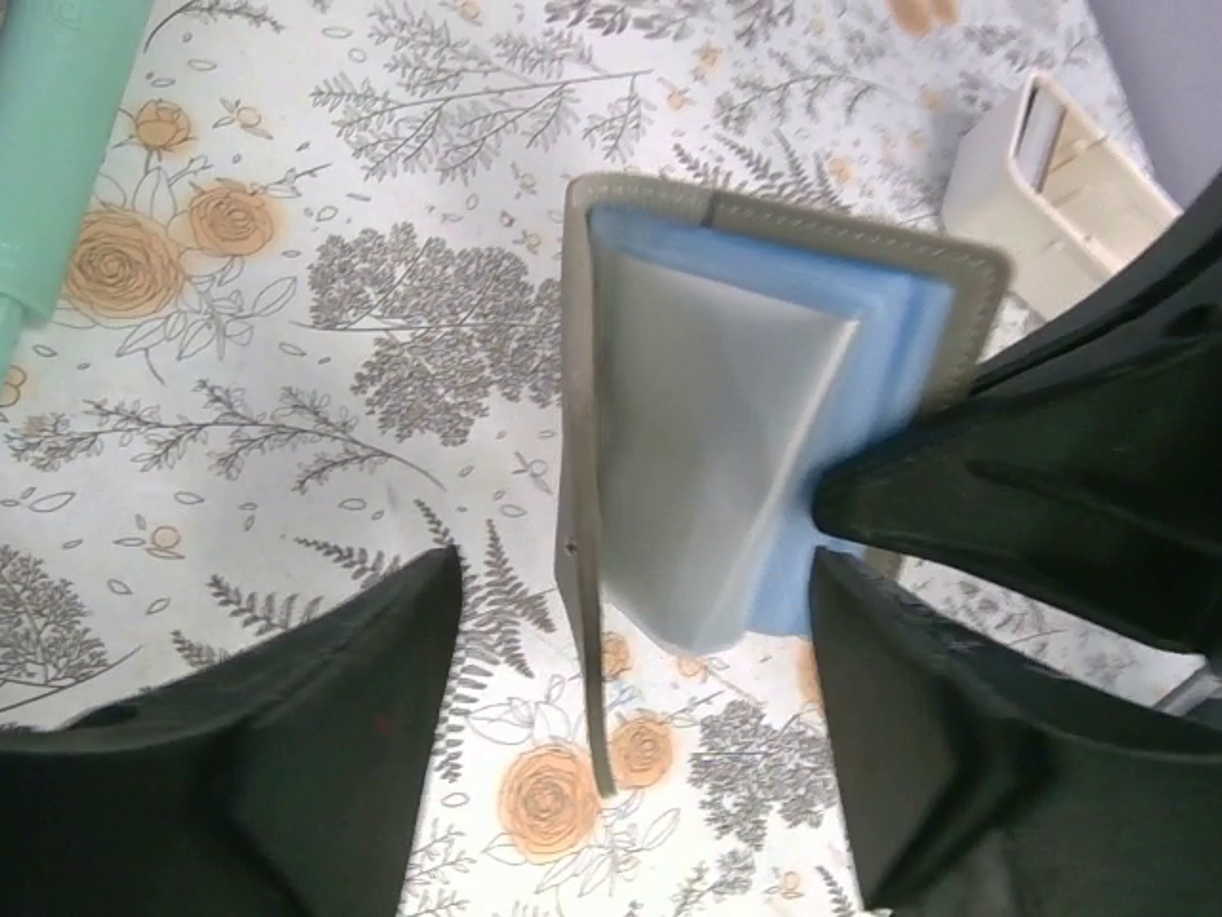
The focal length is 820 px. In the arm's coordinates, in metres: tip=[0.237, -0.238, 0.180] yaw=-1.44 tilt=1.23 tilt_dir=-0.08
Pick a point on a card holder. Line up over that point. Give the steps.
Card holder: pixel (779, 323)
Going straight down, the gripper lands at: (404, 645)
Gap right in the picture ≈ 0.023 m
Gap up in the picture ≈ 0.048 m
Picture right, in the arm's axes = (cos(yaw), sin(yaw)) = (cos(-1.44), sin(-1.44)) = (0.130, -0.991)
Picture up, in the arm's axes = (-sin(yaw), cos(yaw)) = (0.991, 0.130)
Move = gap right × picture right + gap up × picture up = 0.023 × (0.130, -0.991) + 0.048 × (0.991, 0.130) = (0.051, -0.017) m
Goal = tip + move = (0.237, -0.238) + (0.051, -0.017) = (0.288, -0.255) m
Length of the move = √(0.051² + (-0.017)²) = 0.054 m
Lined up before moving (within 0.02 m)? 0.054 ≥ 0.02, so no
